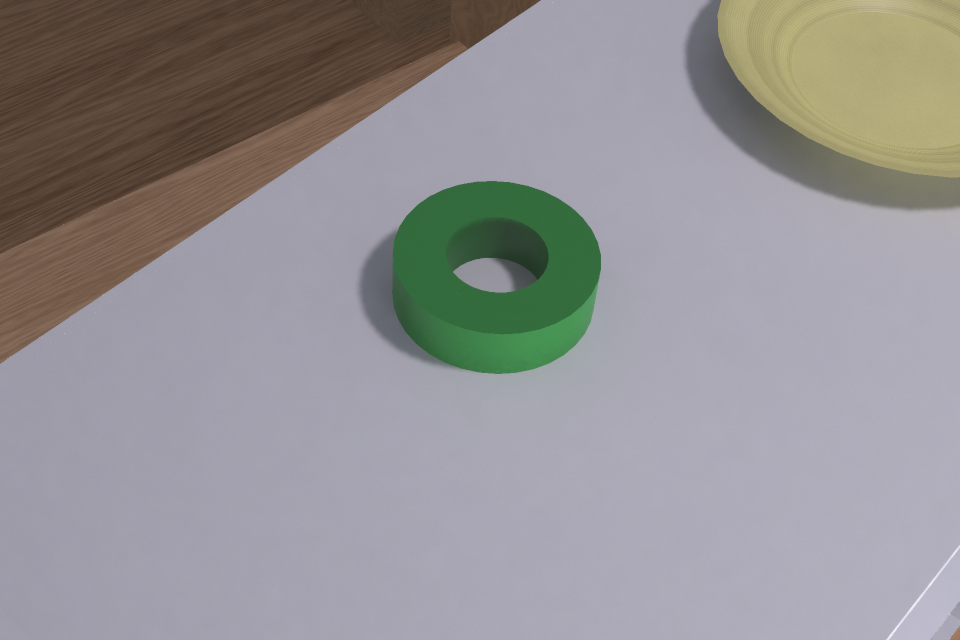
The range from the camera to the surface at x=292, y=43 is 258cm.
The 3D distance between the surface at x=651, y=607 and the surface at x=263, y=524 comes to 11cm.
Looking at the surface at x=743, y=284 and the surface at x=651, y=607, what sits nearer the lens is the surface at x=651, y=607.
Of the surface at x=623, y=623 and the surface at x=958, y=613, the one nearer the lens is the surface at x=623, y=623.
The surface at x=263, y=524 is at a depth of 39cm.
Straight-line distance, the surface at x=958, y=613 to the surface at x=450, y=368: 56cm.
